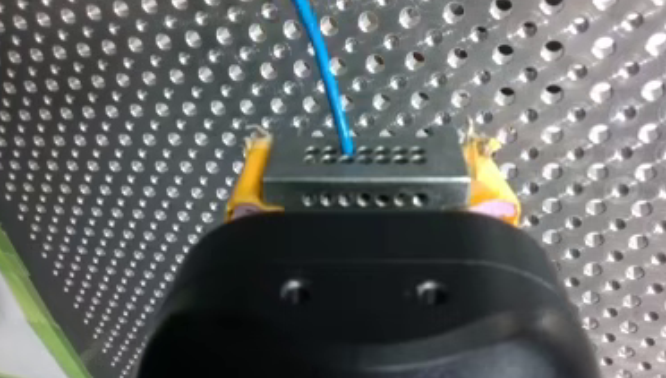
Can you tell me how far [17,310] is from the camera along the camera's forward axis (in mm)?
566

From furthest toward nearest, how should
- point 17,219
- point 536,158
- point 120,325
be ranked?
point 120,325, point 17,219, point 536,158

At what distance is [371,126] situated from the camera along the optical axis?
0.923 feet

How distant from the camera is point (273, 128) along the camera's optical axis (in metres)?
0.306

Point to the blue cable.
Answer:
(321,54)

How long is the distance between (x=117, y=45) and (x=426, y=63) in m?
0.180

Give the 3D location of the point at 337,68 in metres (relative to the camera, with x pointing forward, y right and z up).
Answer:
(0.271, 0.002, 0.061)

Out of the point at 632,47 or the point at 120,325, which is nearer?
the point at 632,47

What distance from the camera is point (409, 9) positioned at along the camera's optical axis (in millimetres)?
240

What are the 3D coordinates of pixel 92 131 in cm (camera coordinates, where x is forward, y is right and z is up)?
(36.2, -16.0, 3.8)

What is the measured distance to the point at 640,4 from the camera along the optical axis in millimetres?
206

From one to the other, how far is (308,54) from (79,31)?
14.4cm

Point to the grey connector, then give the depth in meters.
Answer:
(364,190), 0.111 meters

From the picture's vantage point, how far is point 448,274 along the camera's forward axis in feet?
0.248

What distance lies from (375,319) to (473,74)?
0.198 metres

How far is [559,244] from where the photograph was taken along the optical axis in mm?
281

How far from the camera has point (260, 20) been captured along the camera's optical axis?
0.269 m

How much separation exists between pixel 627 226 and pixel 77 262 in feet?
1.373

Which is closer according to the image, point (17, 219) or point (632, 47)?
point (632, 47)
